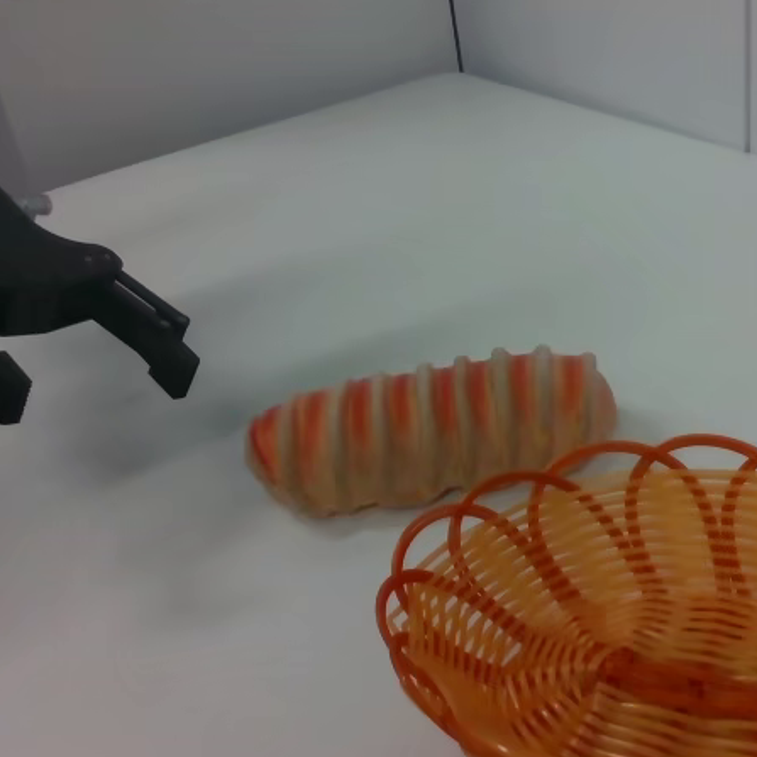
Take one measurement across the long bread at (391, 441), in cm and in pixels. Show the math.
Actual size ≈ 14.9 cm
Edges: (253, 472), (612, 393)
Size in pixels = √((612 - 253)² + (472 - 393)²) = 368 px
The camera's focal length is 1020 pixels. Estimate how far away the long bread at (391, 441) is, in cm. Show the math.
Distance = focal length · actual size / size in pixels = 1020 · 14.9 / 368 = 41.3 cm
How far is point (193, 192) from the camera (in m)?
0.833
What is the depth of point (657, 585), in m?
0.343
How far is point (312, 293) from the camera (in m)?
0.619
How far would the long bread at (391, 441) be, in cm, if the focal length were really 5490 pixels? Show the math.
Distance = focal length · actual size / size in pixels = 5490 · 14.9 / 368 = 222.3 cm
